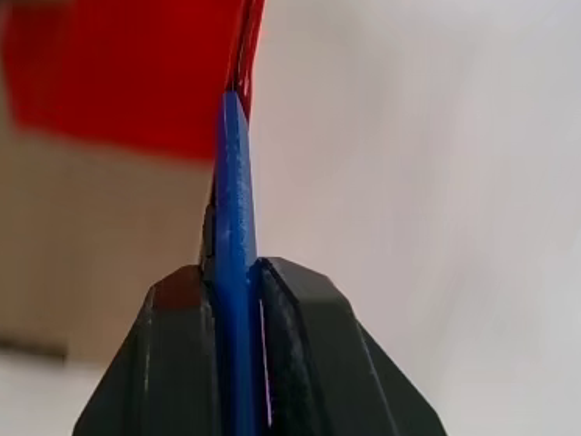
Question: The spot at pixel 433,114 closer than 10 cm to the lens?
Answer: No

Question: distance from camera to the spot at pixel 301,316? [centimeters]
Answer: 7.2

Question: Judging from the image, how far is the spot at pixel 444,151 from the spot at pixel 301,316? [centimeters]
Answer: 14.8

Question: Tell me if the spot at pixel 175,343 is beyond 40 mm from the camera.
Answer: Yes

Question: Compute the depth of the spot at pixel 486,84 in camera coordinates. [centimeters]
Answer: 21.1

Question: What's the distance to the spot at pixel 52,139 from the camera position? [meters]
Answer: 0.139

